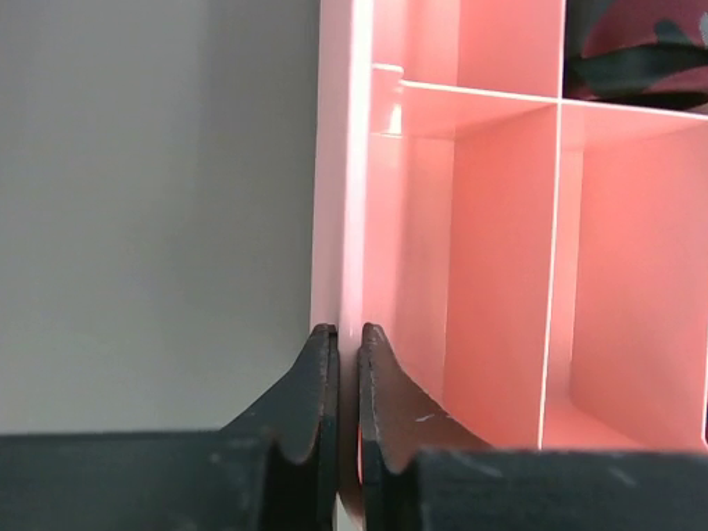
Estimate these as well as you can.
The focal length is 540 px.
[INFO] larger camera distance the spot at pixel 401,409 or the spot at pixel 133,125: spot at pixel 133,125
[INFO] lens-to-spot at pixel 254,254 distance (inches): 7.6
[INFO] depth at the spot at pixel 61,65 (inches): 6.8
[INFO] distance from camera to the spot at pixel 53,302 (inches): 7.0
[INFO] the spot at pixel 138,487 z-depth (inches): 1.3
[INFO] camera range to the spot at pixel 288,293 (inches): 7.8
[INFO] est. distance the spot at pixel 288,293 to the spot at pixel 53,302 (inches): 3.1
